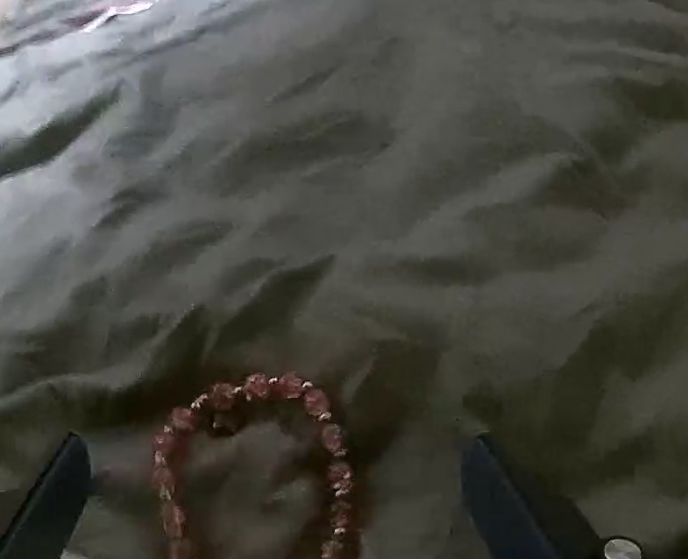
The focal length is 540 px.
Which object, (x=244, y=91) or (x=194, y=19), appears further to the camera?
(x=194, y=19)

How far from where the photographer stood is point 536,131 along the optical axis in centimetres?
21.0

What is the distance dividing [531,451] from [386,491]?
1.41 inches

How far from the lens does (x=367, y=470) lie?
125 millimetres

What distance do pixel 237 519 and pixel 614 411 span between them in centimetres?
9.7

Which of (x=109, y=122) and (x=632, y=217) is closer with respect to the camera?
(x=632, y=217)

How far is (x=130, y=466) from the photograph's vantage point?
13.7 centimetres

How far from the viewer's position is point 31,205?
23.1 centimetres

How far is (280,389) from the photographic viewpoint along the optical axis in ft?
0.478

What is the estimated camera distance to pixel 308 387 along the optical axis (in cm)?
14.4

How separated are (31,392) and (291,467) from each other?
93mm

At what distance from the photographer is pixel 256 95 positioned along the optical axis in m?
0.270

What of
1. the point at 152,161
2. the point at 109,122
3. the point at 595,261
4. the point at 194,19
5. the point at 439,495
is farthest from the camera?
the point at 194,19

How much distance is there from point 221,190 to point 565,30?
0.214m

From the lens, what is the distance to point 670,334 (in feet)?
0.429

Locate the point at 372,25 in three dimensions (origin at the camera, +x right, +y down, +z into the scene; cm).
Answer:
(2.1, -15.8, 31.2)

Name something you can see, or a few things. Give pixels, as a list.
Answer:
- pink beaded bracelet [258,498]

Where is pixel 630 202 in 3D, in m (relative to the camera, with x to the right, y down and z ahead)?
(0.106, -0.029, 0.178)
